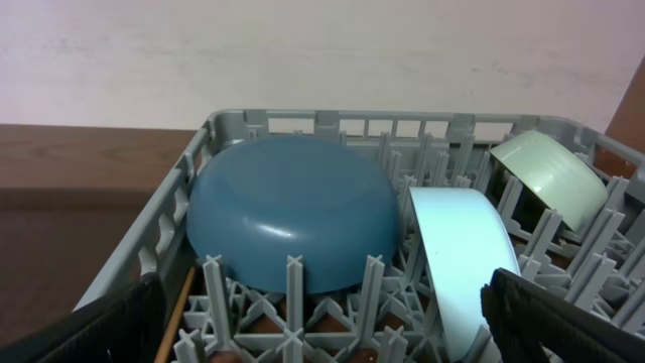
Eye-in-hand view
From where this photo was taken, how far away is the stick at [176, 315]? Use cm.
25.2cm
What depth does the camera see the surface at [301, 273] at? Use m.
0.209m
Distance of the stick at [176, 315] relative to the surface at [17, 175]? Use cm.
38.4cm
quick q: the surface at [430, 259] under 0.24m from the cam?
Yep
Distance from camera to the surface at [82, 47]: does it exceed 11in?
Yep
